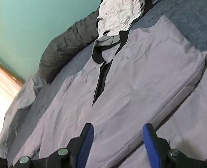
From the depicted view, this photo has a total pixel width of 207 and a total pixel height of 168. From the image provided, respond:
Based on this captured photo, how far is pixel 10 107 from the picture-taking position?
1.270 metres

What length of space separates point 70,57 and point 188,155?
3.106ft

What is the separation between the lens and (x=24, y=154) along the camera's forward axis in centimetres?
45.1

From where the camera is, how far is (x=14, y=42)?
4.337ft

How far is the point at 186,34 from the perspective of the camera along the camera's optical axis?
249 millimetres

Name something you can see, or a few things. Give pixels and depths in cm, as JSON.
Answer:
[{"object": "folded sleeve", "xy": [162, 100], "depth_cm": 17.7}]

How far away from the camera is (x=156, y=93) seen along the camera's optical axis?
7.51 inches

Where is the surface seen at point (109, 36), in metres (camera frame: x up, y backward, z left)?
(0.239, -0.648, -0.024)

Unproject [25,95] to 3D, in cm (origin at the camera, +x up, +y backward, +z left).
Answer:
(-10.0, -119.4, 79.1)

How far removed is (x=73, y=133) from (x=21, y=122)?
2.874ft

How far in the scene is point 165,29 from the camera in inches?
10.98

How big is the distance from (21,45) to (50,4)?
630 mm

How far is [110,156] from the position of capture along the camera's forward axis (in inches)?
6.84

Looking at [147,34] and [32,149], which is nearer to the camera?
[147,34]

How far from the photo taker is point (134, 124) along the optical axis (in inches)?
7.25

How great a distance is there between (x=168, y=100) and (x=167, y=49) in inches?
4.52

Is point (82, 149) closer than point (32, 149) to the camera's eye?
Yes

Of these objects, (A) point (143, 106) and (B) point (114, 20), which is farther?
(B) point (114, 20)
